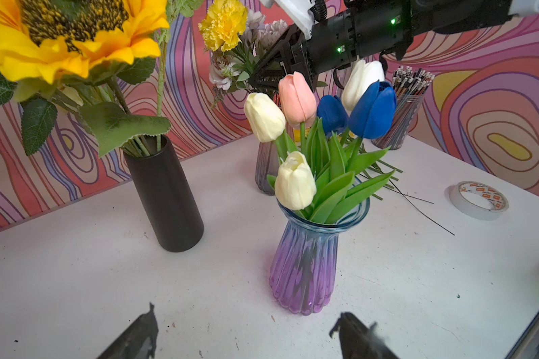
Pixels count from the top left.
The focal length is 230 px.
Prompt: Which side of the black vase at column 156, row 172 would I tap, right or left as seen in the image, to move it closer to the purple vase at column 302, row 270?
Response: left

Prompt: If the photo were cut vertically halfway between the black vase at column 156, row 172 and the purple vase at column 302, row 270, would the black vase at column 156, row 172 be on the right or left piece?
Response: left

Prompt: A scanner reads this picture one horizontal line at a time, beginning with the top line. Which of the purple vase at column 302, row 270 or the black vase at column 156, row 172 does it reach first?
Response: the black vase

